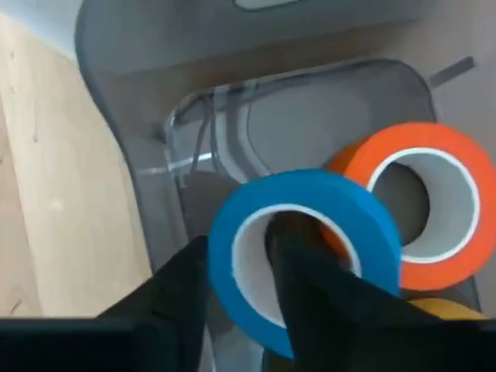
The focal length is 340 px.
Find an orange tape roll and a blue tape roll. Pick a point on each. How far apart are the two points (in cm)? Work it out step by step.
Orange tape roll: pixel (450, 251), depth ≈ 12.1 cm
Blue tape roll: pixel (315, 192), depth ≈ 10.1 cm
Gap across the image ≈ 6.0 cm
Depth gap = 12.1 - 10.1 = 2.0 cm
Straight-line distance = √(gap across the image² + depth gap²) = √(6.0² + 2.0²) = 6.3 cm
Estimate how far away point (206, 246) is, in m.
0.096
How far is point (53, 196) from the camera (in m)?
0.149
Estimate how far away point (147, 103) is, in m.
0.151
